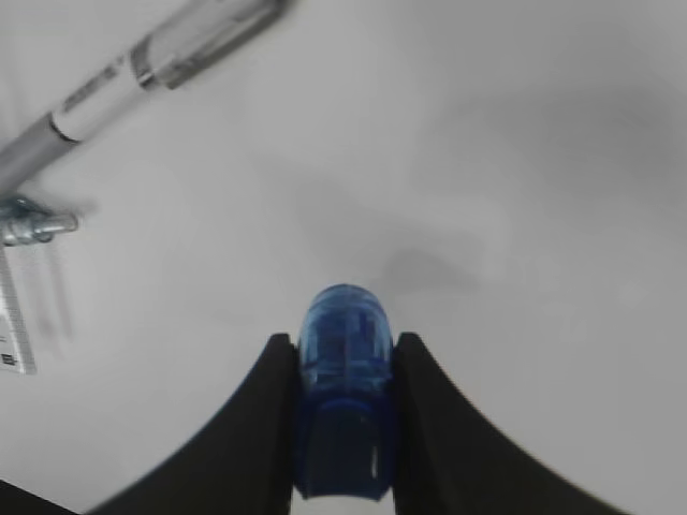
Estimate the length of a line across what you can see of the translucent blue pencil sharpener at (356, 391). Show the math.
True span ≈ 1.5 cm
Edge pixels: (302, 390), (389, 393)
Span in the image = √((389 − 302)² + (393 − 390)²) = 87 px
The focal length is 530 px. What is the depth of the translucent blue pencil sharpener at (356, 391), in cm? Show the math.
Distance from the camera = focal length × true span ÷ span in the image = 530 × 1.5 ÷ 87 = 9.1 cm
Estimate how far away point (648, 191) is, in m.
0.146
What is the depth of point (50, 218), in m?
0.180
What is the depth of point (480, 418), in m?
0.083
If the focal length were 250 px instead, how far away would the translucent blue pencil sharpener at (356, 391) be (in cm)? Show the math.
Distance from the camera = focal length × true span ÷ span in the image = 250 × 1.5 ÷ 87 = 4.3 cm
